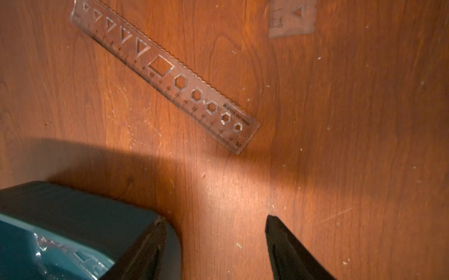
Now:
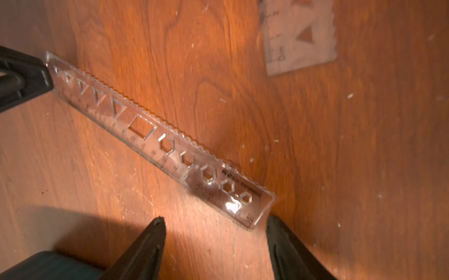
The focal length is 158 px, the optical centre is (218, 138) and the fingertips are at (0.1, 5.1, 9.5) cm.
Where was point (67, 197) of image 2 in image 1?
[74, 129]
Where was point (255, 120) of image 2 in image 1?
[255, 69]
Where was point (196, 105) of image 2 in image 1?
[212, 53]
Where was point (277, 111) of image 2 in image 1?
[272, 64]
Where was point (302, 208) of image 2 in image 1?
[279, 137]
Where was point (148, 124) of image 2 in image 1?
[168, 64]
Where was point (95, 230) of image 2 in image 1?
[98, 161]
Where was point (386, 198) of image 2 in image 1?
[332, 129]
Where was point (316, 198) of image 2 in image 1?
[288, 129]
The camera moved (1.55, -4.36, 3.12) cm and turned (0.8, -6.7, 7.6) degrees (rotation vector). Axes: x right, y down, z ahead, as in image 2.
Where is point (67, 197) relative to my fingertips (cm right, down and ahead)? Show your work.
In image 1: (74, 129)
Lens distortion: small, but non-square pixels can throw off triangulation
Depth by eye ≈ 15.9 cm
Right of the camera ≈ -15.2 cm
Down from the camera ≈ 5.6 cm
Offset = (right, down, depth) - fingertips = (-15.2, 5.6, 15.9) - (0.1, 5.1, 9.5) = (-15.3, 0.5, 6.4) cm
Between the fingers? no
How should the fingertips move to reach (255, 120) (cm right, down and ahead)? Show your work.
In image 1: (255, 69)
Lens distortion: small
With the camera's turn undone = (255, 69) rotated by (-0.8, 6.7, -7.6) degrees = (265, 64)
Parallax in y = 64 - 120 = -56 px
Pixels from centre = 64 - 138 = -74 px
Depth = (focal length × move down - pixels from centre × move ahead) / parallax = (158 × (-4.36) - (-74) × 3.12) / (-56) = (-688.88 - (-230.88)) / (-56) = -458 / (-56) = 8.2 cm
Right of the camera = (x - centre x) × depth / focal length = (255 - 218) × 8.2 / 158 = 1.9 cm
Down from the camera = (y - centre y) × depth / focal length = (120 - 138) × 8.2 / 158 = -0.9 cm
Offset = (right, down, depth) - fingertips = (1.9, -0.9, 8.2) - (0.1, 5.1, 9.5) = (1.8, -6.0, -1.3) cm
Between the fingers? no
